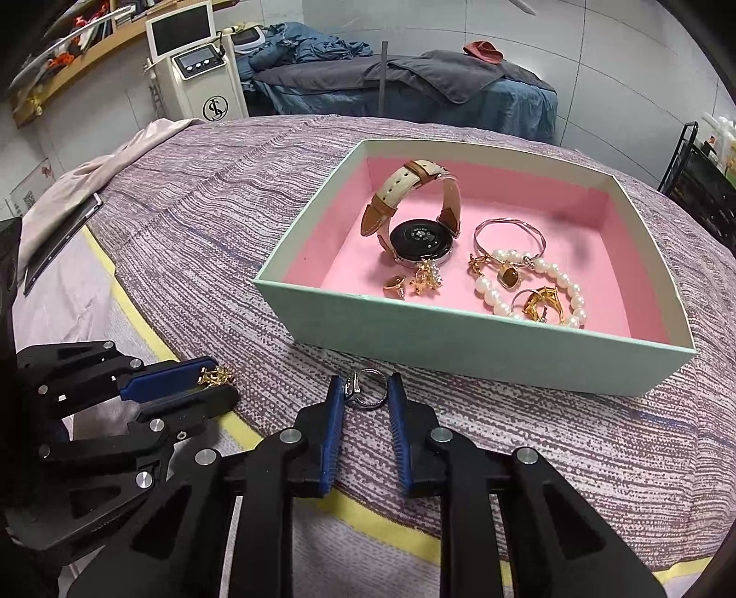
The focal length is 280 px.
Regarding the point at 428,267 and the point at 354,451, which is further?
the point at 428,267

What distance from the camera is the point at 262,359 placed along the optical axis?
143 mm

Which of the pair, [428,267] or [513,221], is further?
[513,221]

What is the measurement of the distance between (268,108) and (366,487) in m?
1.814

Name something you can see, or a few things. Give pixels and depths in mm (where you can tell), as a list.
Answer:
- green box [460,341]: 98 mm
- silver ring [366,390]
- purple striped cloth [207,258]: 195 mm
- thin silver bangle [508,235]
- pearl bracelet [529,285]
- watch [421,237]: 167 mm

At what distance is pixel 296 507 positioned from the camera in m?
0.095

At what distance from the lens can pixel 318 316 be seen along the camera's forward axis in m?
0.116

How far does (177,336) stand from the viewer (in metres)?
0.157

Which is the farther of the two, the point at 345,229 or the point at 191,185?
the point at 191,185

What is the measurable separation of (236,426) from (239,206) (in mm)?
195

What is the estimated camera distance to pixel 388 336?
11.1cm

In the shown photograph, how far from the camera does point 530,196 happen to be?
0.175 m

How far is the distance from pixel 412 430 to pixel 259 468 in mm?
48

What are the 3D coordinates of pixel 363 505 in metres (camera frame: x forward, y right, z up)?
(0.094, -0.002, -0.079)

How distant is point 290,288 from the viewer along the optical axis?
0.105 m

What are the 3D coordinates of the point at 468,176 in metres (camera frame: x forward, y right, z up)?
(0.184, 0.075, 0.099)

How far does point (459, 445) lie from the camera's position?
0.238 feet

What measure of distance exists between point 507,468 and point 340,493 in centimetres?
6.8
